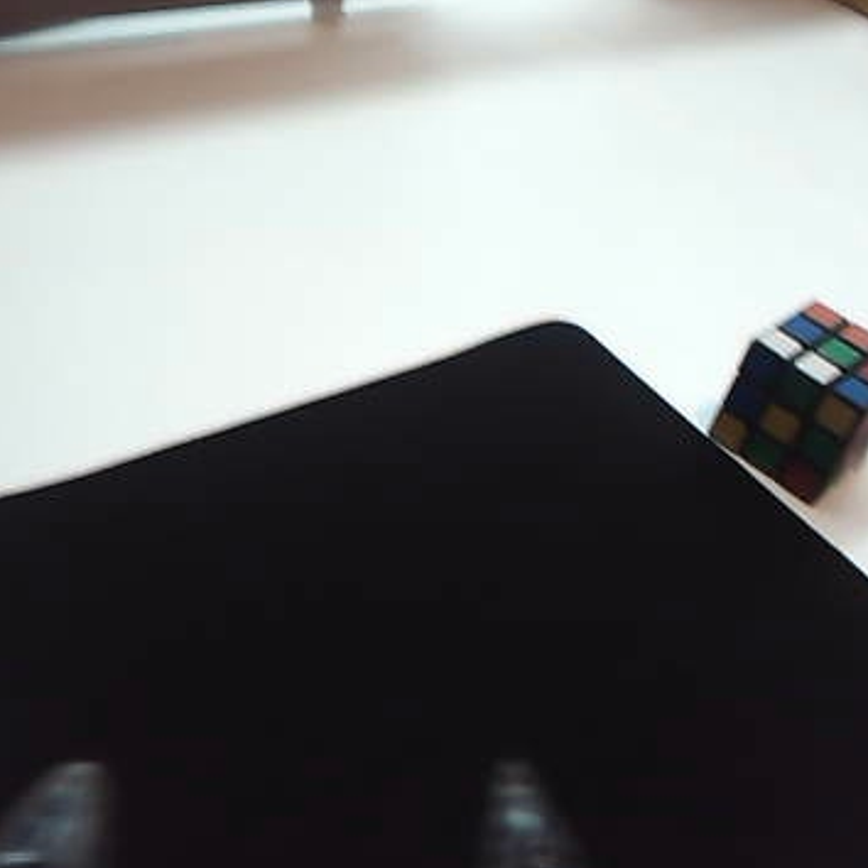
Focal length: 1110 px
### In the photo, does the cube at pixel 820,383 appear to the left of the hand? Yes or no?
no

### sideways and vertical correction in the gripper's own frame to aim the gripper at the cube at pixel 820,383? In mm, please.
Right 182 millimeters / down 155 millimeters.

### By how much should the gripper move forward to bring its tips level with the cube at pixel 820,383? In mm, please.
Roughly 346 millimeters.

